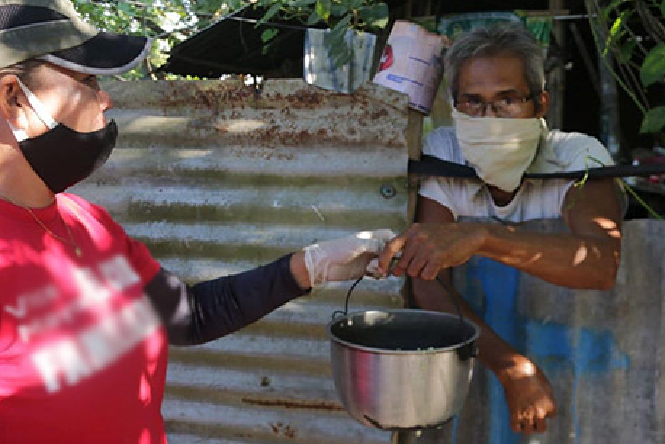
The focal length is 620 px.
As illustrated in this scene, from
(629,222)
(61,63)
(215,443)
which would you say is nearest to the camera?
(61,63)

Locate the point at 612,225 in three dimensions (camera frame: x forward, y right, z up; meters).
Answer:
(2.09, 0.94, -0.01)

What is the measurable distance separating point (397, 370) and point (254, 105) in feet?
4.14

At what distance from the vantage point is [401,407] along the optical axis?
70.0 inches

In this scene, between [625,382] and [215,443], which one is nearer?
[625,382]

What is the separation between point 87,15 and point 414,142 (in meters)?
3.13

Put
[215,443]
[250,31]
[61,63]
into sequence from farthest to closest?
[250,31] → [215,443] → [61,63]

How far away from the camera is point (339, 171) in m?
2.41

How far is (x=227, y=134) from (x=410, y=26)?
86 cm

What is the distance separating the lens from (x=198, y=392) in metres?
2.61

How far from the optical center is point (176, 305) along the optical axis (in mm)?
1850

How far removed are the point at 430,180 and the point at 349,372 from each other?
34.3 inches

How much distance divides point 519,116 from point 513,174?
234 mm

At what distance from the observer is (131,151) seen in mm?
2643

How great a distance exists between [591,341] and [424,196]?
31.1 inches

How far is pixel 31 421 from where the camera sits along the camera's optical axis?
126 cm

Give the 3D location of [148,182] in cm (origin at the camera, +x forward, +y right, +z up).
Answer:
(264, -79, 17)

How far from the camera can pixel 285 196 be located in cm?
248

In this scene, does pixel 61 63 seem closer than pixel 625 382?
Yes

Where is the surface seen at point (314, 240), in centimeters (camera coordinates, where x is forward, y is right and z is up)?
(245, -7, -7)

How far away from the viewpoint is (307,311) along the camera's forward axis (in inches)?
97.0

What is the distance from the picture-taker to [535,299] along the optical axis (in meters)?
2.28

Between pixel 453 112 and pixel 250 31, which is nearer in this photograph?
pixel 453 112
